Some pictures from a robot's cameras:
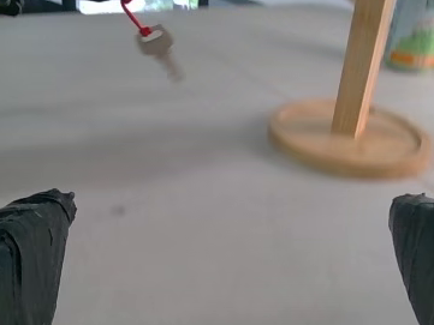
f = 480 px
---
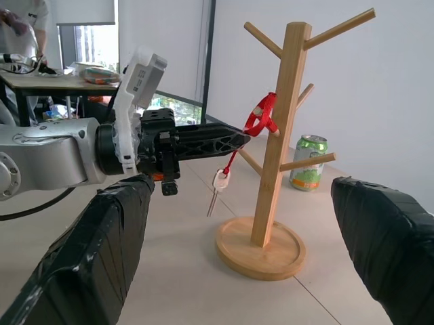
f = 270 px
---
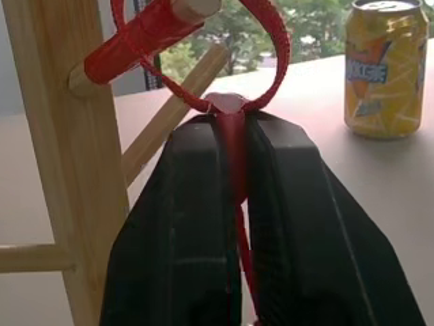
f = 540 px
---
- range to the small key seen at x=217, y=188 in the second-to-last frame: 34 cm.
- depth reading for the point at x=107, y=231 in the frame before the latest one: 6 cm.
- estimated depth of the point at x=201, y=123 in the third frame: 10 cm.
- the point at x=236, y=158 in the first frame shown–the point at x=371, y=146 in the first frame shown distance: 10 cm.
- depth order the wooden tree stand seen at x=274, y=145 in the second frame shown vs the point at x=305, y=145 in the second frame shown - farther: The point at x=305, y=145 in the second frame shown.
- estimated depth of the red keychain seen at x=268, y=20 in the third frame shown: 11 cm.
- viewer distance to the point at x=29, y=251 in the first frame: 7 cm.
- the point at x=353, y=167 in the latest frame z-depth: 45 cm.
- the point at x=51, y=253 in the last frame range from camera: 17 cm.
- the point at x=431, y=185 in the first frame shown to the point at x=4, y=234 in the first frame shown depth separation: 26 cm.
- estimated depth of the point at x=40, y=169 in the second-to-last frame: 23 cm.
